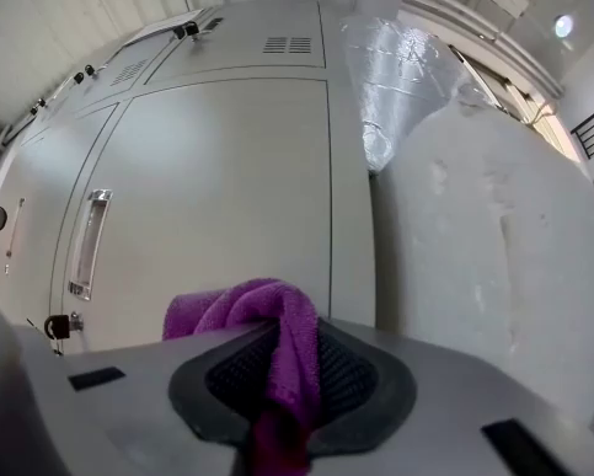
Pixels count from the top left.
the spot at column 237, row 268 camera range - 0.121 m
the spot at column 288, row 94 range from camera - 0.158 m
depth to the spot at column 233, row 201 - 0.131 m
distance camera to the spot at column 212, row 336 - 0.078 m
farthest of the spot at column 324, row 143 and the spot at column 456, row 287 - the spot at column 324, row 143
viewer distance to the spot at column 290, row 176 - 0.136 m
